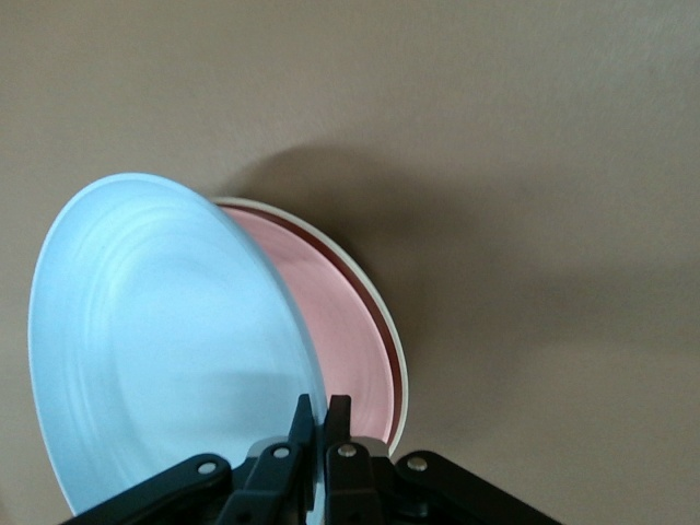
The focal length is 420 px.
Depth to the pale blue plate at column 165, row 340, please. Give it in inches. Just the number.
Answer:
8.3
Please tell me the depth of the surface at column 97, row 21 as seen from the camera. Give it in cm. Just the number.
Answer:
24.8
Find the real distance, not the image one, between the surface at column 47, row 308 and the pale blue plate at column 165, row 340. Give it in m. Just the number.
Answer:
0.066
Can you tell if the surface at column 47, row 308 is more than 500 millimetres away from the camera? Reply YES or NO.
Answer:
NO.
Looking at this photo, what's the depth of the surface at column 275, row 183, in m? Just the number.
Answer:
0.233
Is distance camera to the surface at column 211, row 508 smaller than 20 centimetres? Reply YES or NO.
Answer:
YES.
